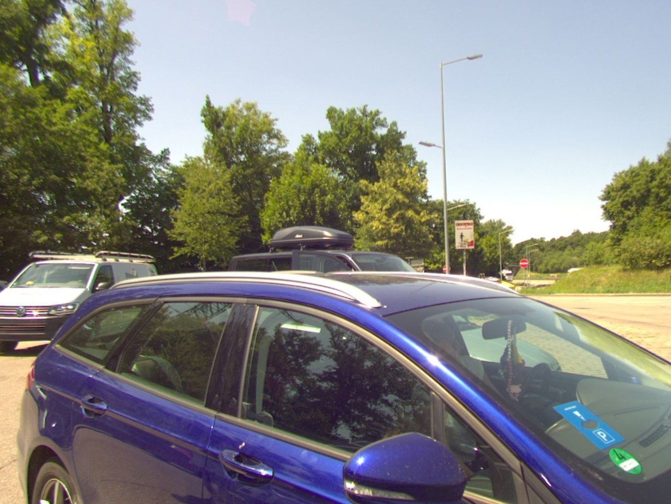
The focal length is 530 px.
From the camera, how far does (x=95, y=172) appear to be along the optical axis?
1129 inches

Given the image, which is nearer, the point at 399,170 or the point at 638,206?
the point at 399,170

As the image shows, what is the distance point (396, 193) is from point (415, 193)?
920 millimetres

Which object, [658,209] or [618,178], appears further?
[618,178]

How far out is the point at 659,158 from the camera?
47.9m

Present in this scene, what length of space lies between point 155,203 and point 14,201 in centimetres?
1253

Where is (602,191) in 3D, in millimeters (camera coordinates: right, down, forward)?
(25212, -5472, 48528)

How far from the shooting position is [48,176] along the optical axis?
26.7 meters

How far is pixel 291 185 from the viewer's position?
34.7m

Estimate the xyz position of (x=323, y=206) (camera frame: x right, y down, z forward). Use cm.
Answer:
(-71, -290, 3547)

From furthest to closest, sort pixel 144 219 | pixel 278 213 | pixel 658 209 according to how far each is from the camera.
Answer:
pixel 658 209 → pixel 144 219 → pixel 278 213

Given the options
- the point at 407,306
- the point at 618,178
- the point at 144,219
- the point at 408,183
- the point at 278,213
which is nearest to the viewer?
the point at 407,306

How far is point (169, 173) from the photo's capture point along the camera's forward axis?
44.7 m

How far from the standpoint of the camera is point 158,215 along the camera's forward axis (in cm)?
3826

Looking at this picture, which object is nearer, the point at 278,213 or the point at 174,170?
the point at 278,213

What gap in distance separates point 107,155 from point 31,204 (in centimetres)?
641

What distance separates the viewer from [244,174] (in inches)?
1747

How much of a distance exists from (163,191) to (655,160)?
4368 centimetres

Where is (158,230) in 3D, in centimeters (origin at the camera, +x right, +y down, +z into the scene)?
(-1248, -149, 3834)

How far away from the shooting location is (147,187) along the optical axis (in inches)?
1584

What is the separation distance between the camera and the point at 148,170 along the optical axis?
41453mm

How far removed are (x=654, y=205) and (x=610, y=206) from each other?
4410 millimetres

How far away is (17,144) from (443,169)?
821 inches
